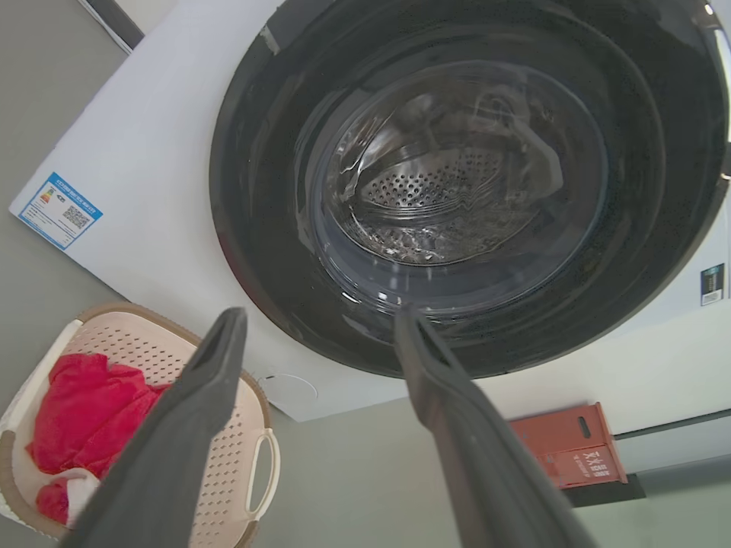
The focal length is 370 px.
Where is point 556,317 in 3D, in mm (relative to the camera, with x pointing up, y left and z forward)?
(-55, -241, 498)

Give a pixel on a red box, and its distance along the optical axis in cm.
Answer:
(565, 448), 197.4 cm

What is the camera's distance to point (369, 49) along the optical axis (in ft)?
1.027

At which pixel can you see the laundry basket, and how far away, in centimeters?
[122,342], 44.4 centimeters

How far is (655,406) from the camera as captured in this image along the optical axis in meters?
2.001

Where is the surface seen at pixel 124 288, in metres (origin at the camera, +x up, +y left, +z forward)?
(-0.020, 0.355, 0.512)

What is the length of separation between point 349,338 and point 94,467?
34.1 cm

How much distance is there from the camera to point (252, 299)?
0.475m

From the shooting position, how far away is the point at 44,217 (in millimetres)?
439

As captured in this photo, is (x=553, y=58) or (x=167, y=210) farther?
(x=167, y=210)

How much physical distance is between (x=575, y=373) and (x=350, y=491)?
1.445m

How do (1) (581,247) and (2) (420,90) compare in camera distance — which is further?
(1) (581,247)

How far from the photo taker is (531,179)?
425 millimetres

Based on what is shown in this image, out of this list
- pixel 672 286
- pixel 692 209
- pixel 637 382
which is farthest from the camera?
pixel 637 382

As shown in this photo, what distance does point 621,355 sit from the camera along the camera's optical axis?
1766mm

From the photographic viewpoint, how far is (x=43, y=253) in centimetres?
46.3

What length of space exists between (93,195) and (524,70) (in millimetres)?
477

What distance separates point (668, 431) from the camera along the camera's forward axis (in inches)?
83.68

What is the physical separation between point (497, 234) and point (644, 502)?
2849 millimetres
